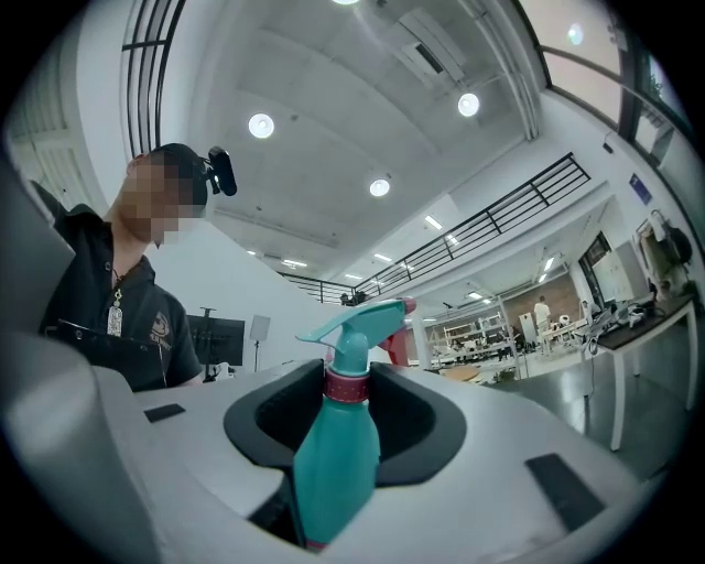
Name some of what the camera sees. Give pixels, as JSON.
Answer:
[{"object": "pink collar", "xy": [347, 384]}]

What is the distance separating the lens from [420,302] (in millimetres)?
4482
